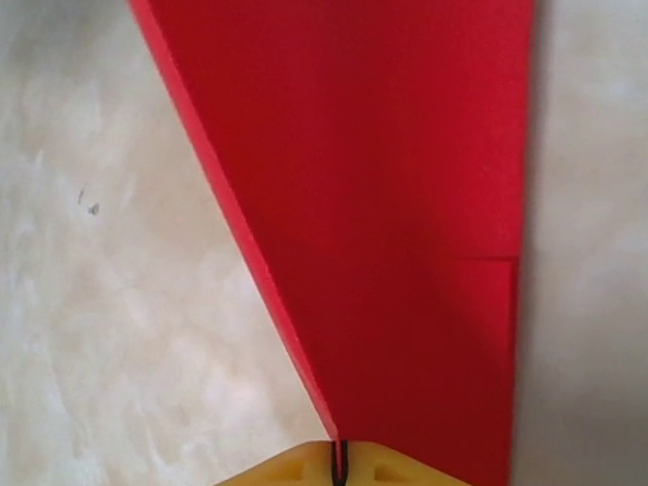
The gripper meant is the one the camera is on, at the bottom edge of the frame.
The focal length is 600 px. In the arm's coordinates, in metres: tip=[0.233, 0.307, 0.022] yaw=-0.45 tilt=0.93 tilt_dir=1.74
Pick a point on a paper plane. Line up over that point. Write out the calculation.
Paper plane: at (369, 152)
Spot straight below the gripper: (385, 469)
Offset right in the picture ≈ 0.004 m
Offset up in the picture ≈ 0.054 m
Picture right, in the arm's axes = (cos(yaw), sin(yaw)) = (cos(-0.45), sin(-0.45)) = (0.900, -0.435)
Picture up, in the arm's axes = (-sin(yaw), cos(yaw)) = (0.435, 0.900)
Move = offset right * picture right + offset up * picture up = 0.004 * (0.900, -0.435) + 0.054 * (0.435, 0.900) = (0.027, 0.047) m
Target = tip + move = (0.233, 0.307) + (0.027, 0.047) = (0.260, 0.354) m
Distance to move = sqrt(0.027^2 + 0.047^2) = 0.054 m
Lined up before moving (within 0.02 m)? 0.054 >= 0.02, so no
